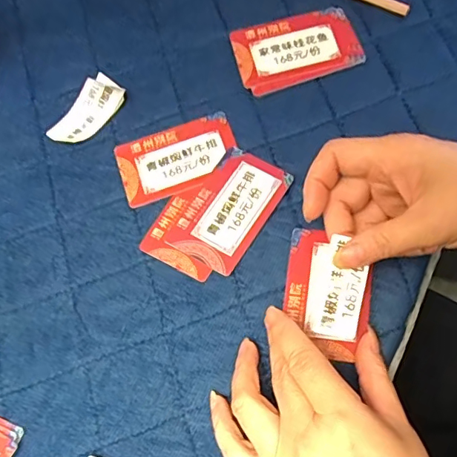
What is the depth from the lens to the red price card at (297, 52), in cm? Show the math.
Edge pixels: (237, 67), (355, 31)
Physical size across the view ≈ 9.3 cm
Size in the image = sqrt((355 - 237)^2 + (67 - 31)^2) = 123 px
Focal length ≈ 480 px
Depth = focal length * physical size / size in the image = 480 * 9.3 / 123 = 36.3 cm
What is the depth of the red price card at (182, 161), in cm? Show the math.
Edge pixels: (121, 180), (235, 140)
Physical size across the view ≈ 8.7 cm
Size in the image = sqrt((235 - 121)^2 + (180 - 140)^2) = 121 px
Depth = focal length * physical size / size in the image = 480 * 8.7 / 121 = 34.5 cm
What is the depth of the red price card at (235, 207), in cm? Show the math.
Edge pixels: (262, 160), (195, 258)
Physical size across the view ≈ 8.1 cm
Size in the image = sqrt((262 - 195)^2 + (258 - 160)^2) = 119 px
Depth = focal length * physical size / size in the image = 480 * 8.1 / 119 = 32.7 cm
